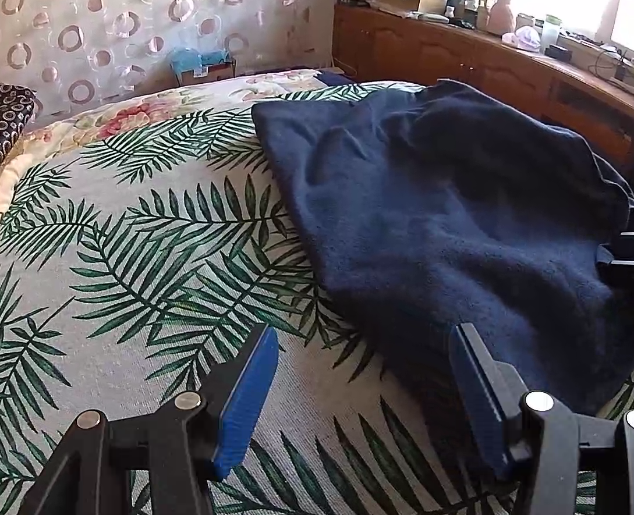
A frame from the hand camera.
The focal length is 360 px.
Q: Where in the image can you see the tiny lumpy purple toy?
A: Not in this picture.
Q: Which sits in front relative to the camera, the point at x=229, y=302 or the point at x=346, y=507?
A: The point at x=346, y=507.
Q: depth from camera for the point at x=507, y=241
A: 8.2 in.
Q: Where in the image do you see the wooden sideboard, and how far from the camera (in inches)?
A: x=489, y=56, 44.1 in
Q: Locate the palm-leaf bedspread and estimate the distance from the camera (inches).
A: x=128, y=295, 7.3 in
